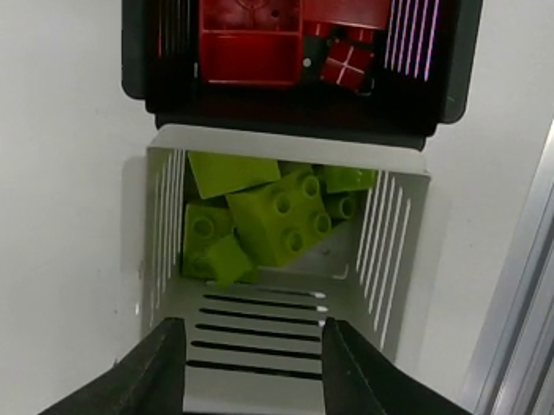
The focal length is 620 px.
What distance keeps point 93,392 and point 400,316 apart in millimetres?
104

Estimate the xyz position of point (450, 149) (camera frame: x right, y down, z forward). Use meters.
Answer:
(0.074, -0.025, 0.268)

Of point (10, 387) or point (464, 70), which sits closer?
point (464, 70)

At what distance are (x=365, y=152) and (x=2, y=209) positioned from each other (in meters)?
0.185

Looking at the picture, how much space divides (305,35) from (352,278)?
101 millimetres

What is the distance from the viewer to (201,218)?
247 mm

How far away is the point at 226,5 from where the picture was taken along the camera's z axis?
0.191 metres

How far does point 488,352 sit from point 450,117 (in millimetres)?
190

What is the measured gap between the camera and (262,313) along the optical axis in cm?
23.9

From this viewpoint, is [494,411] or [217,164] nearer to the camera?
[217,164]

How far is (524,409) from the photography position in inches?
12.57

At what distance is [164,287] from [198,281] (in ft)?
0.151

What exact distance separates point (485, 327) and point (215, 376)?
160 millimetres

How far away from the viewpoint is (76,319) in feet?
0.944

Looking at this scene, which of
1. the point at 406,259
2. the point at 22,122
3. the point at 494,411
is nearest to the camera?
the point at 406,259

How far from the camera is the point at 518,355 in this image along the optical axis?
30.9cm

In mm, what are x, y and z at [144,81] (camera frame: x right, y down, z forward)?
(-33, -31, 154)

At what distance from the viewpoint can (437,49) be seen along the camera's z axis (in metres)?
0.164

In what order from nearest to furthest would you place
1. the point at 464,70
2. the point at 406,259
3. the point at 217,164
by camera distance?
the point at 464,70 → the point at 406,259 → the point at 217,164

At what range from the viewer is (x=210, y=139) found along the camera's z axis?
0.157 meters

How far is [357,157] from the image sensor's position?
0.158 meters

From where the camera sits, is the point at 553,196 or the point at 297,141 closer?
the point at 297,141

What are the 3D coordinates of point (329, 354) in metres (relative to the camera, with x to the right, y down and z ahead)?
(0.011, 0.030, 0.127)
